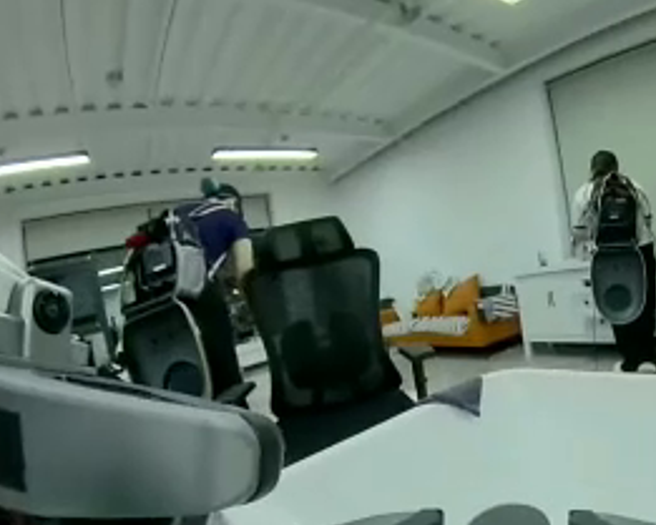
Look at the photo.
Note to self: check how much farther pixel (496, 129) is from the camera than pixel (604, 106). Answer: Around 1.02 m, I think.
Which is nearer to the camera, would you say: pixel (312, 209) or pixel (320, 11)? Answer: That would be pixel (320, 11).
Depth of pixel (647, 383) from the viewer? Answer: About 0.55 m from the camera.
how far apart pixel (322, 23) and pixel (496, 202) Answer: Best guess: 2.35 m.
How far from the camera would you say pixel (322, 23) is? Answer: I'd estimate 3.02 m.
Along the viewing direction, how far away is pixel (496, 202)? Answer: Close to 3.78 m.
